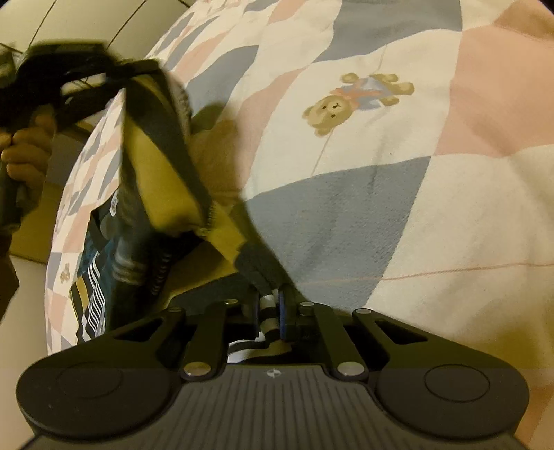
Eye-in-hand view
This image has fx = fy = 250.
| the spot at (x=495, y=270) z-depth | 81 millimeters |
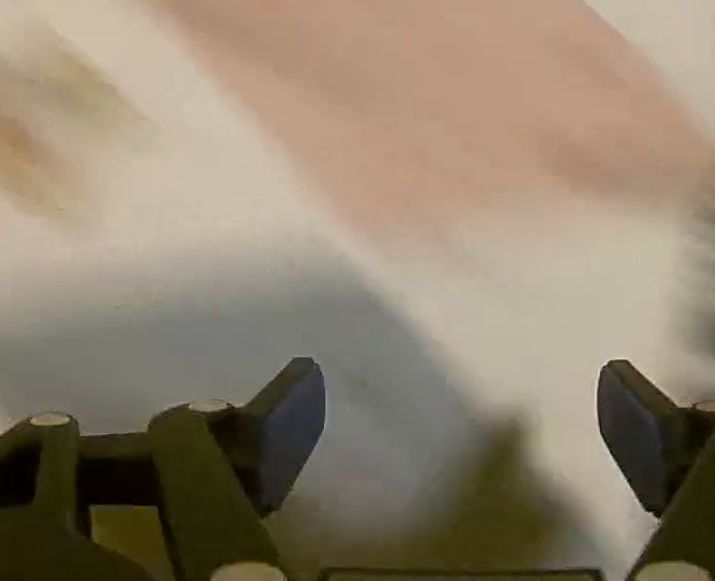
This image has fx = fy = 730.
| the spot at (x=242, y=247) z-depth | 205 millimeters |
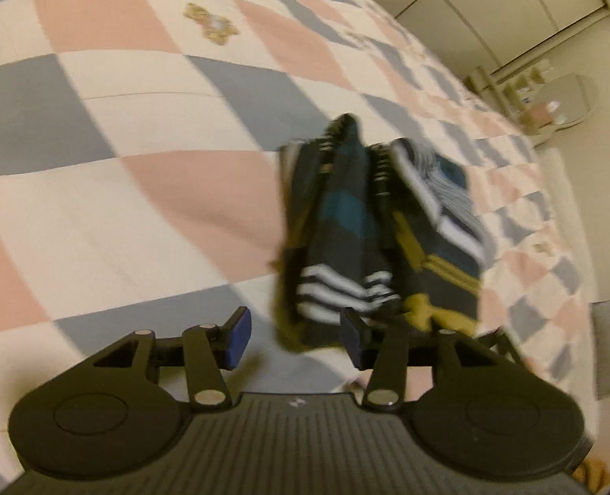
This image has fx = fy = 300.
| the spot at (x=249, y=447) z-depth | 46 millimeters |
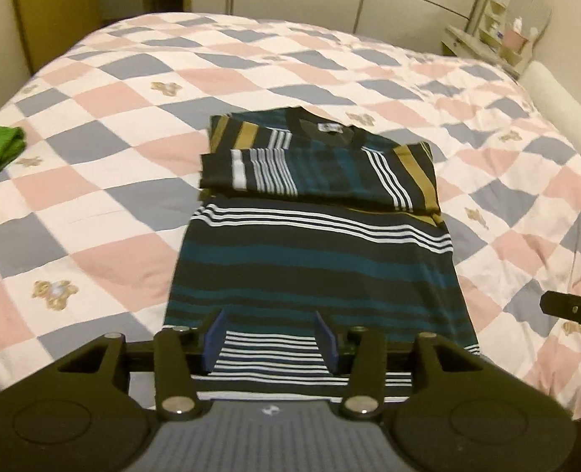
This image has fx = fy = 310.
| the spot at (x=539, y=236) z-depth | 536 millimeters |
